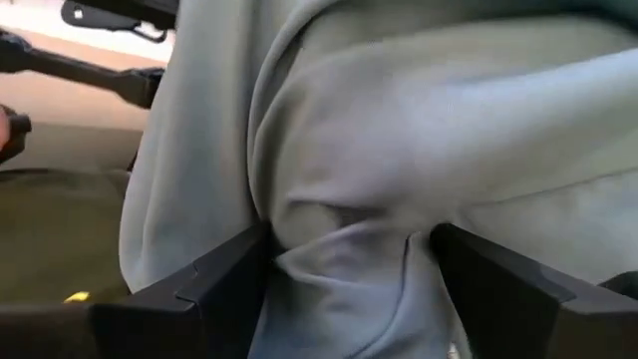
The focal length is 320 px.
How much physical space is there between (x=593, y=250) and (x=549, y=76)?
2.09 inches

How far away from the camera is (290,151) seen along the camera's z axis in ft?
0.337

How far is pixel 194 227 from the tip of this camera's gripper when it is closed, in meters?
0.054

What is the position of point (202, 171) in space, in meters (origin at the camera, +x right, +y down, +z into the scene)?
(-0.040, -0.003, 0.108)

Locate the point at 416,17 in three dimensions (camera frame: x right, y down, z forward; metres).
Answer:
(0.029, -0.050, 0.099)

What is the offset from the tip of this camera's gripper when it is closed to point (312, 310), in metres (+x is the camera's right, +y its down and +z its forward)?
(-0.013, 0.021, -0.012)

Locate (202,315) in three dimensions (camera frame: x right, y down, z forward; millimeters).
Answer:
(-22, 25, 59)

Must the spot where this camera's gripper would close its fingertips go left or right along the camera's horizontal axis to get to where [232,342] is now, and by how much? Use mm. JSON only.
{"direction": "left", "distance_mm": 31}

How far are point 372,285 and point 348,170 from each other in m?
0.035

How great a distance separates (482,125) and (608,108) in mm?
36

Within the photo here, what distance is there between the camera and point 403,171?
9.5 centimetres

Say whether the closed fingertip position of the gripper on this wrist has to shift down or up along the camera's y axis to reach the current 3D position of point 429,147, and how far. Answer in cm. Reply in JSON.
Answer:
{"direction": "up", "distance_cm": 2.8}

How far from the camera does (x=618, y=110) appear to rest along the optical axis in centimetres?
9.2

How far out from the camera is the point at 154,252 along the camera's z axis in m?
0.107

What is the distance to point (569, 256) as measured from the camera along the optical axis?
0.095 m

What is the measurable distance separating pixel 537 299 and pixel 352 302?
0.157ft

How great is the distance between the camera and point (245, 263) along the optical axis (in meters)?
0.080

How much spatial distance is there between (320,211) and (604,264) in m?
0.085

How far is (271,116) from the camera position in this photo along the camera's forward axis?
101mm

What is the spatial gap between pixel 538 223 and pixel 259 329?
3.65 inches

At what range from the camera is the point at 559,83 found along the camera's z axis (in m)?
0.093

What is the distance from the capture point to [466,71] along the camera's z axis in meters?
0.098
